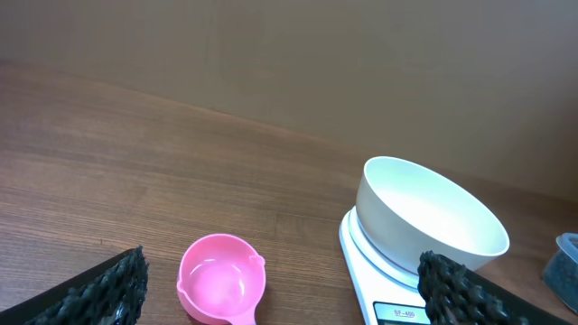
### How far should you strafe to line up with the scale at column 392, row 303 in meters?
right: 0.102

### Can you tell how far the bowl at column 422, row 216 is from the camera in meters? Just the number.
0.397

### Project the fingertip-to-pink scoop vector onto the approach axis: how long is it in meters? Just the number.
0.128

### Tell me the sideways distance I'd have to cover to line up with the pink scoop. Answer in meters.
left: 0.062

### how far forward must the claw go to be level with the scale
Answer in meters. Just the number.
0.126

### For alignment with the bowl at column 422, row 216, what lateral step should the arm take in meters?
right: 0.181

### wrist view, how much up or down to line the jaws with the scale in meters?
down: 0.178

